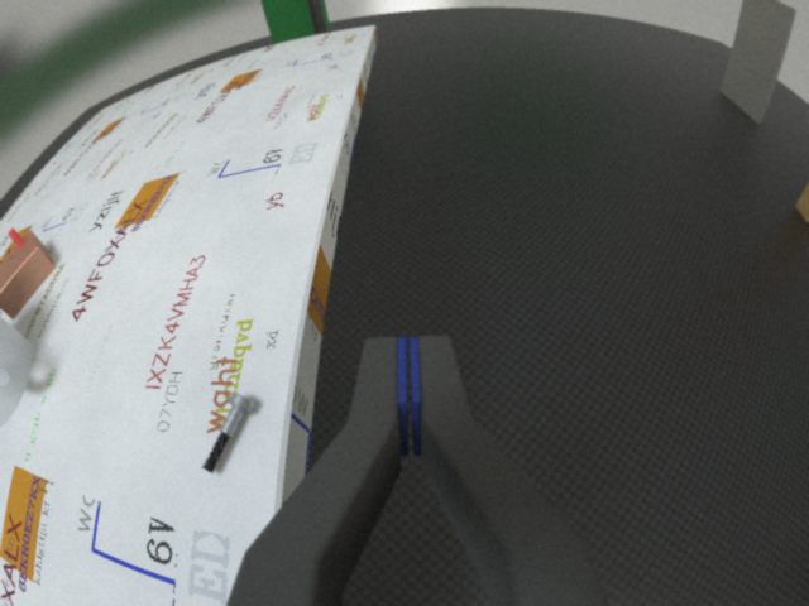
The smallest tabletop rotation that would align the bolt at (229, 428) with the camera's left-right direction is 70°.
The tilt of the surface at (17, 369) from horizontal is 90°.
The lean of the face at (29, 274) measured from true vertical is 0°.
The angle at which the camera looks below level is 53°.
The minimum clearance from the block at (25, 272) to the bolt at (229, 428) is 27.1 centimeters.
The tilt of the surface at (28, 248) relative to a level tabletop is 2°.
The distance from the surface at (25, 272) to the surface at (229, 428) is 28.4 centimeters.
